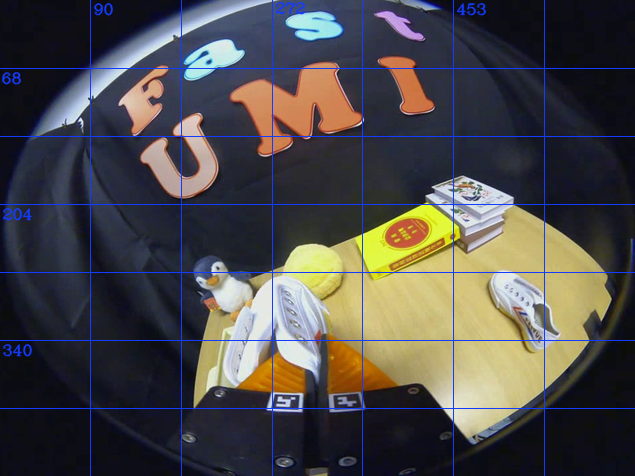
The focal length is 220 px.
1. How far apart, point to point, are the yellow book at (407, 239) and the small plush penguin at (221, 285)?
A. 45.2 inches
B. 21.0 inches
B
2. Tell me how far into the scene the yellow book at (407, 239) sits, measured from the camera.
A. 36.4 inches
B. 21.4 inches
B
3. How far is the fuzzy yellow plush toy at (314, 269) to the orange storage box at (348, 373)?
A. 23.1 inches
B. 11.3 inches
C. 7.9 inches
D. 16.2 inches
D
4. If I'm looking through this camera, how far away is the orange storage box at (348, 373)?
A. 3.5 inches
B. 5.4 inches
A
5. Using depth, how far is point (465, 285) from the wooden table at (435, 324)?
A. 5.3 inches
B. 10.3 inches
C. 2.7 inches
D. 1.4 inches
A
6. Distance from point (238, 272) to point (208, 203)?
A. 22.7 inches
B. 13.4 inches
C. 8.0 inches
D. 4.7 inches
B
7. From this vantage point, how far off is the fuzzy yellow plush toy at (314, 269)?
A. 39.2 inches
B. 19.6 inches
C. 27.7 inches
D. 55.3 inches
B
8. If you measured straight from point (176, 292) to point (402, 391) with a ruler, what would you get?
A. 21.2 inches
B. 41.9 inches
B
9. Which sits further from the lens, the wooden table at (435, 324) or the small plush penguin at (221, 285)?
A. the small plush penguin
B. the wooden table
A
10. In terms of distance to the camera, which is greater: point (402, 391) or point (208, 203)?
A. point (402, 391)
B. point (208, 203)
B
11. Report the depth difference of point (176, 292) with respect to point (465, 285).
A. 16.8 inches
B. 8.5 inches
A
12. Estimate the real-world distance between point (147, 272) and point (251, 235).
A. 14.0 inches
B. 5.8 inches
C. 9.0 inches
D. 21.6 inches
D
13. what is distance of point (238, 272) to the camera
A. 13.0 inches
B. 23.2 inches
B
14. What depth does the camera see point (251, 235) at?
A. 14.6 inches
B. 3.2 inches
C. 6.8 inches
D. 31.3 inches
D
